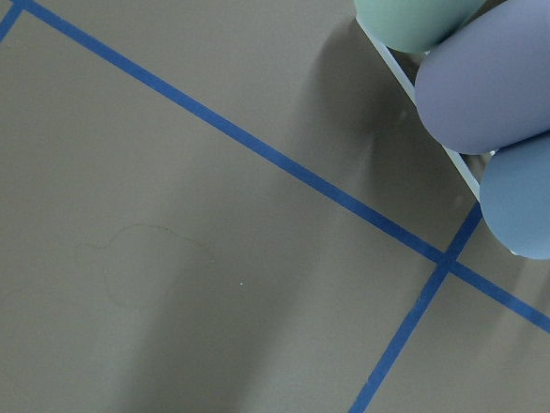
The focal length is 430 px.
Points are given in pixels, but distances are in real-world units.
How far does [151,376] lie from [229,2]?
298mm

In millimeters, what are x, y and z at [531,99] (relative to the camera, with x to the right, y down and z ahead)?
(120, -50, 199)

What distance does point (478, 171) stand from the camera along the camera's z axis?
1.061 feet

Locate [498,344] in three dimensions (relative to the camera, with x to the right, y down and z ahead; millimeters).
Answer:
(167, 102, 318)

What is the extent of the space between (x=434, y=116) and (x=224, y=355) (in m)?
0.224

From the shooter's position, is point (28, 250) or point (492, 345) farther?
point (28, 250)

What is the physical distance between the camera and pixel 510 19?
7.80 inches

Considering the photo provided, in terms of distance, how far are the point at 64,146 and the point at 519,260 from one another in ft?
1.188

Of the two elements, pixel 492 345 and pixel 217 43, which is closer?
pixel 492 345

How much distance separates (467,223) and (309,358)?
157 mm

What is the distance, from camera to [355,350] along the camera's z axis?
0.323m

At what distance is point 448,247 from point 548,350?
0.105m

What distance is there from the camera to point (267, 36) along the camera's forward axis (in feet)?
1.130

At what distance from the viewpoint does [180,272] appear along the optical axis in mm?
333

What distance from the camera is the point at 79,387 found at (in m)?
0.330

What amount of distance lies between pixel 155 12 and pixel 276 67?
0.108 m

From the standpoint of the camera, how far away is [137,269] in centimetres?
33.5

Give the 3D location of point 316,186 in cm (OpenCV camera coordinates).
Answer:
(3.2, -1.6, 33.4)

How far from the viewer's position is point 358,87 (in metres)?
0.338

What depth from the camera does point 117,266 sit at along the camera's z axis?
33.6 centimetres

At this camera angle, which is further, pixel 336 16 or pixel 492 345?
pixel 336 16
